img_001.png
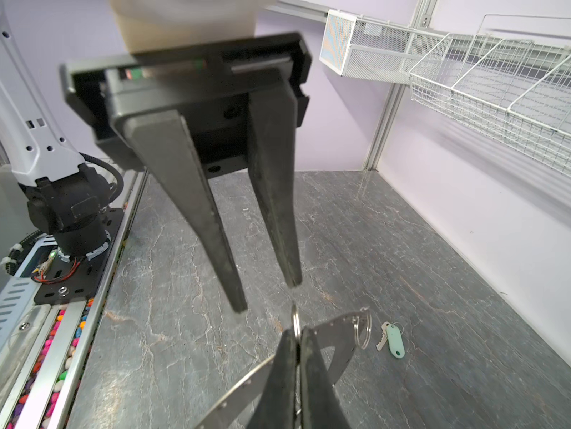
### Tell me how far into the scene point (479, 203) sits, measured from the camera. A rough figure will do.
533 millimetres.

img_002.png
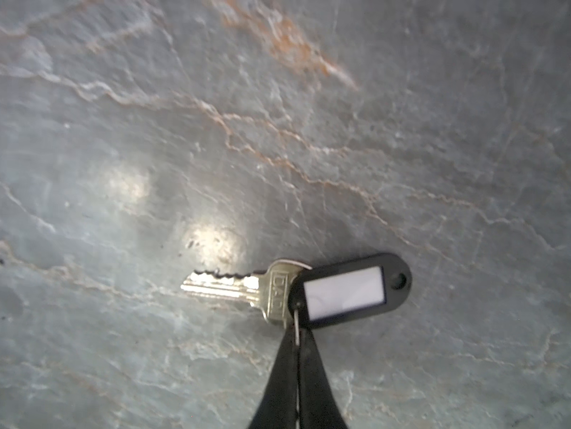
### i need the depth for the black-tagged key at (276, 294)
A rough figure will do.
97 millimetres.

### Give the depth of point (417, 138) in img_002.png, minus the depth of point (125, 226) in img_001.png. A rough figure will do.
-409 millimetres.

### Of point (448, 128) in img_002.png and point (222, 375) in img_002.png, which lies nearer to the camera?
Point (448, 128) in img_002.png.

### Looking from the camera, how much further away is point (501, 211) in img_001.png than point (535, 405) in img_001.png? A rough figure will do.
161 millimetres.

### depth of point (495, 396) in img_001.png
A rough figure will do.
336 millimetres.

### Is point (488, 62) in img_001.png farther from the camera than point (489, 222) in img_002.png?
Yes.

